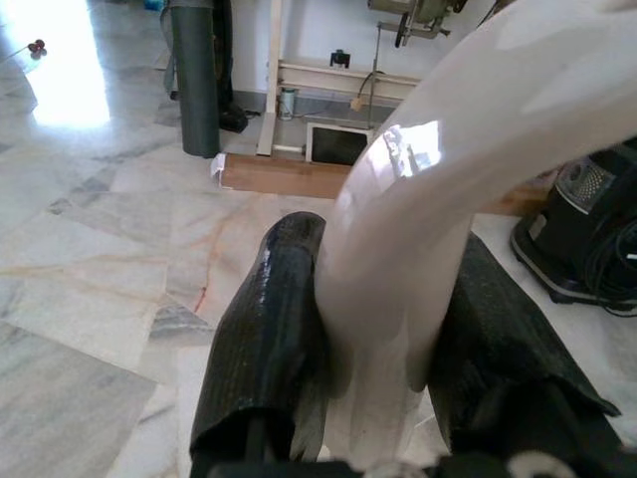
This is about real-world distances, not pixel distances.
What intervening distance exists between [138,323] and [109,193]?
1.610 feet

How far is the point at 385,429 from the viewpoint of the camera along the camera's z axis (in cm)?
8.2

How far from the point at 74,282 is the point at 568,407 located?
1.05 metres

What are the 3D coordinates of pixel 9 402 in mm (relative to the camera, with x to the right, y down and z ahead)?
(-562, 310, 725)

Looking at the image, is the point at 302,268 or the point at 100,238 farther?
the point at 100,238

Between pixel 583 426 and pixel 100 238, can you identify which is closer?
pixel 583 426

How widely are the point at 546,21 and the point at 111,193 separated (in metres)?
1.29

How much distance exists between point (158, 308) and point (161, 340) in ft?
0.28

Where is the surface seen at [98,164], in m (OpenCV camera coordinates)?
(-0.711, -0.215, 1.278)

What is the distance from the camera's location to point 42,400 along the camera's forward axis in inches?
28.91

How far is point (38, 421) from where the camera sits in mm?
707

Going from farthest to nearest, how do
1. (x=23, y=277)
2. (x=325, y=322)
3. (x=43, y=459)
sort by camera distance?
(x=23, y=277) → (x=43, y=459) → (x=325, y=322)

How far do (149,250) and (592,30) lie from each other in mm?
1085

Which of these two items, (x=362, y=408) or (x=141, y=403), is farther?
(x=141, y=403)

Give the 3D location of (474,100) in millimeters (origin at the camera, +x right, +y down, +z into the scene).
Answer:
(26, -22, 67)

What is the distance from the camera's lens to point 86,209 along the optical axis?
1.11 metres

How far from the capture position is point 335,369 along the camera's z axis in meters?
0.07

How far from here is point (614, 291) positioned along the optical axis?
3.357 feet

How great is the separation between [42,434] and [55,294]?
12.33 inches

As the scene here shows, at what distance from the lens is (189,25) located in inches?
44.77

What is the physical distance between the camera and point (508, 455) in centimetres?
7.9

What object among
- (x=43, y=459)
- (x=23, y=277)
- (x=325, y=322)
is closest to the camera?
(x=325, y=322)

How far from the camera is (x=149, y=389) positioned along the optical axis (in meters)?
0.77
